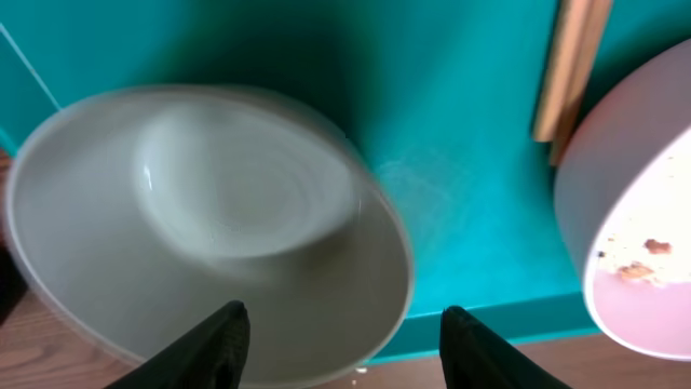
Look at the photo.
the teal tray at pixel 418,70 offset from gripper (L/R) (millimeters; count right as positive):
26
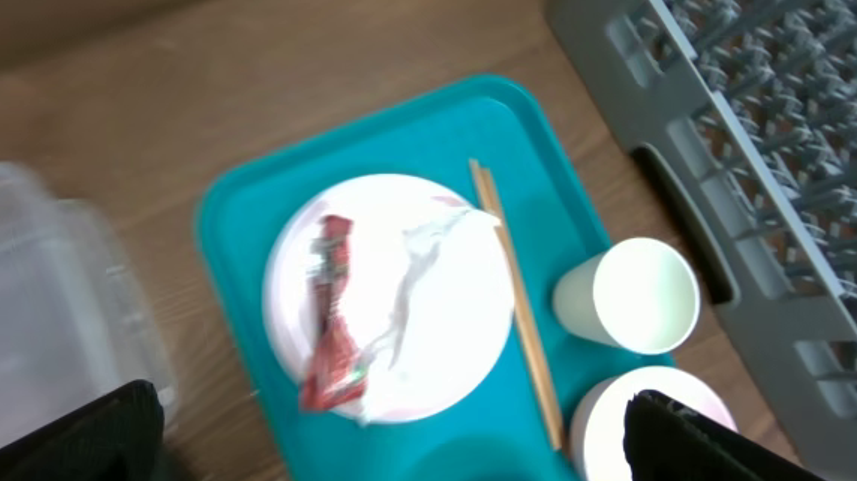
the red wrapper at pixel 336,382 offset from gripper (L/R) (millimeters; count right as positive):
-41
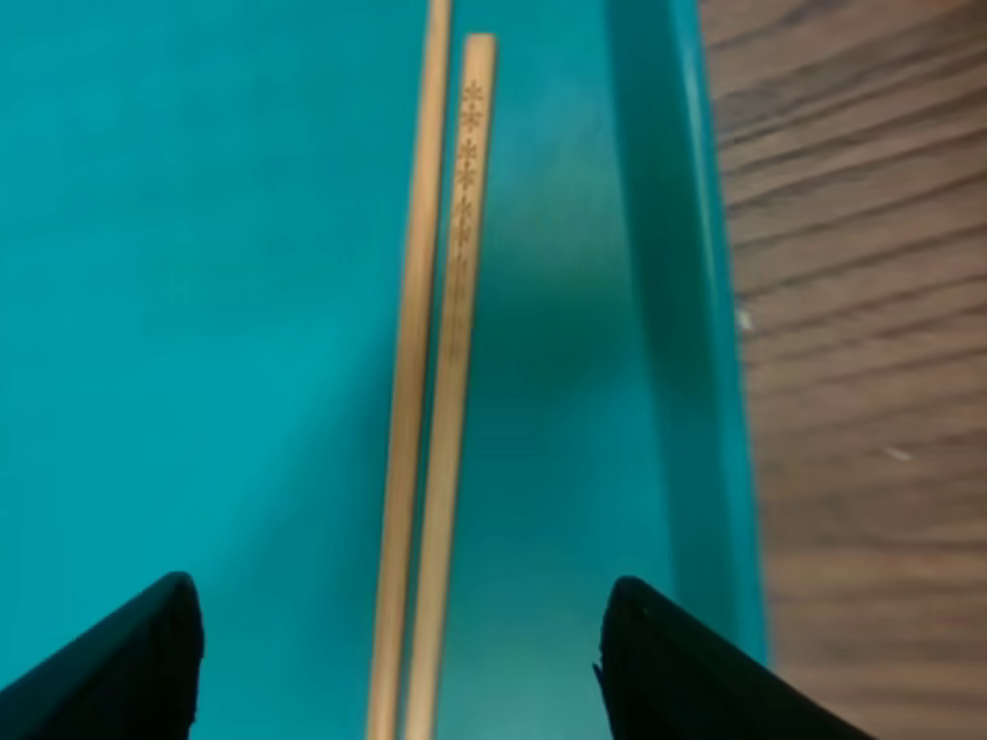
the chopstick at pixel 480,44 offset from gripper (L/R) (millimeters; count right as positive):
18
